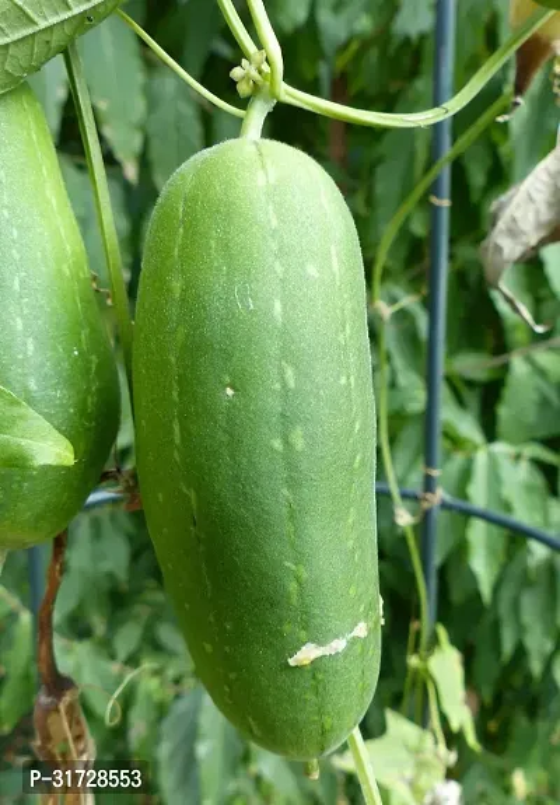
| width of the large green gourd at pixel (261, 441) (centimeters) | 4.0 |
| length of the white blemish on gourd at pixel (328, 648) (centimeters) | 1.5 |
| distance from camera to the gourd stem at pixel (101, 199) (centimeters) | 22.4 |
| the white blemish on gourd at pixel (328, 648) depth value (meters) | 0.208 |
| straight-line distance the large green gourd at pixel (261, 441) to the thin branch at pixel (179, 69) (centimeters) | 8.1 |
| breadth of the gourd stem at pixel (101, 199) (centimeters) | 0.3 |
